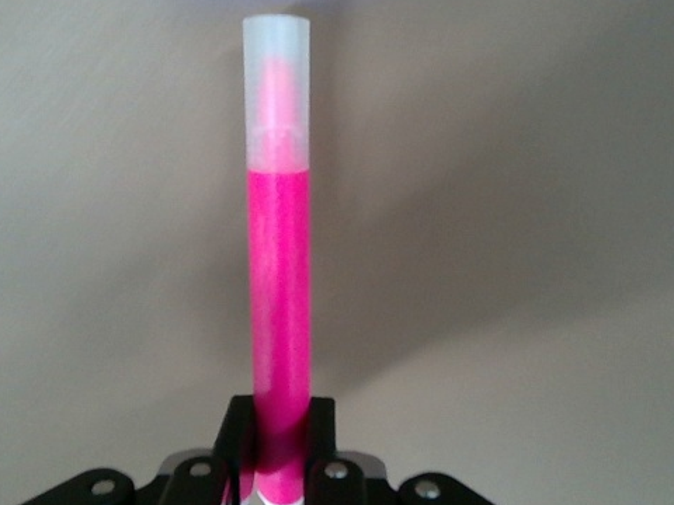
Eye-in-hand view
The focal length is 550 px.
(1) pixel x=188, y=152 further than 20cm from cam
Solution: no
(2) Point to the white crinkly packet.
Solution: The camera can't see the white crinkly packet from here.
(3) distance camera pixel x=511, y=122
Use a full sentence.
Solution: The distance from the camera to pixel x=511, y=122 is 15.4cm.
